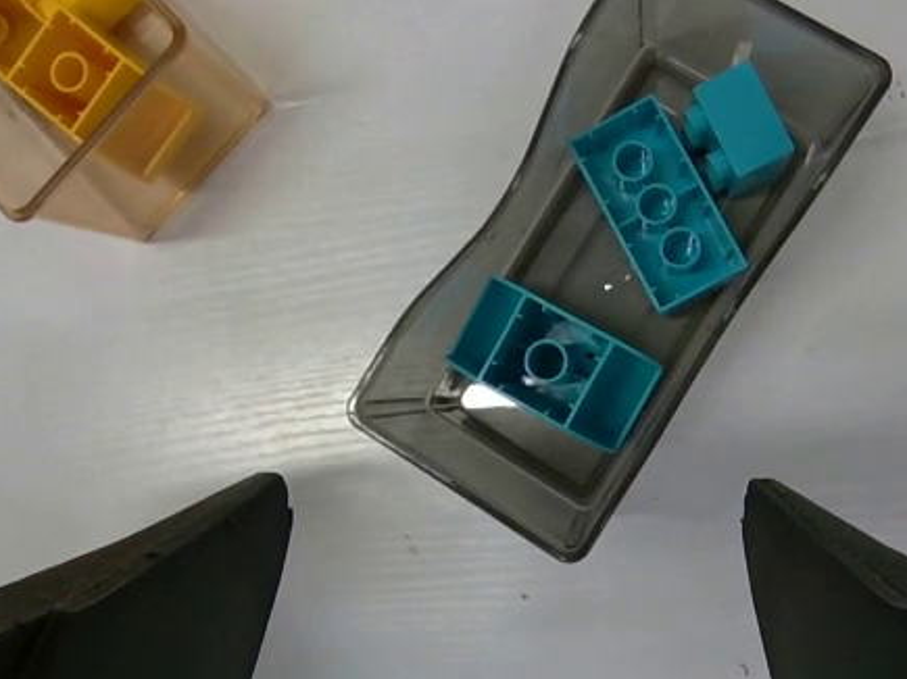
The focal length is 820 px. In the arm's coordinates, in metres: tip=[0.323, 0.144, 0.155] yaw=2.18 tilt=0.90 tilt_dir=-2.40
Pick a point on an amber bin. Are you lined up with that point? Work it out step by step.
Amber bin: at (101, 205)
Going straight down, the gripper lands at: (596, 453)
Offset right in the picture ≈ -0.159 m
Offset up in the picture ≈ 0.083 m
Picture right, in the arm's axes = (cos(yaw), sin(yaw)) = (cos(2.18), sin(2.18)) = (-0.572, 0.820)
Picture up, in the arm's axes = (-sin(yaw), cos(yaw)) = (-0.820, -0.572)
Move = offset right · picture right + offset up · picture up = -0.159 · (-0.572, 0.820) + 0.083 · (-0.820, -0.572) = (0.023, -0.178) m
Goal = tip + move = (0.323, 0.144) + (0.023, -0.178) = (0.346, -0.034) m
Distance to move = √(0.023² + (-0.178)²) = 0.179 m
Lined up (within 0.02 m)? 0.179 ≥ 0.02, so no
